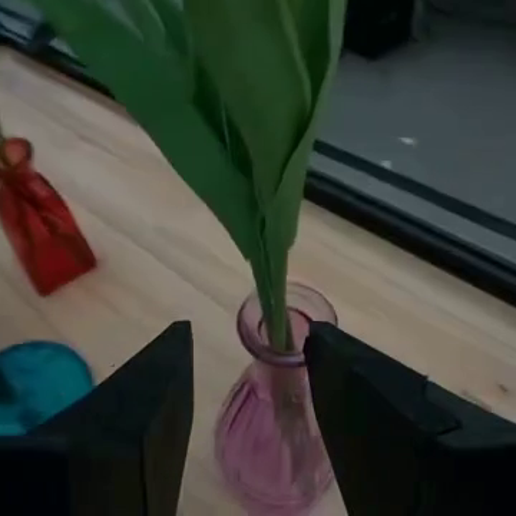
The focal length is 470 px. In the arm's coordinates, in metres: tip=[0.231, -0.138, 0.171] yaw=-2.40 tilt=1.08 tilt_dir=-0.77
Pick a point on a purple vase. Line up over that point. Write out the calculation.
Purple vase: at (258, 478)
Going straight down, the gripper lands: below the image
Gap right in the image ≈ -0.001 m
Gap up in the image ≈ 0.018 m
Image right, in the arm's axes = (cos(yaw), sin(yaw)) = (cos(-2.40), sin(-2.40)) = (-0.737, -0.675)
Image up, in the arm's axes = (-sin(yaw), cos(yaw)) = (0.675, -0.737)
Move = gap right · image right + gap up · image up = -0.001 · (-0.737, -0.675) + 0.018 · (0.675, -0.737) = (0.013, -0.013) m
Goal = tip + move = (0.231, -0.138) + (0.013, -0.013) = (0.244, -0.151) m
Length of the move = √(0.013² + (-0.013)²) = 0.018 m
Lined up before the move (within 0.02 m)? 0.018 < 0.02, so yes
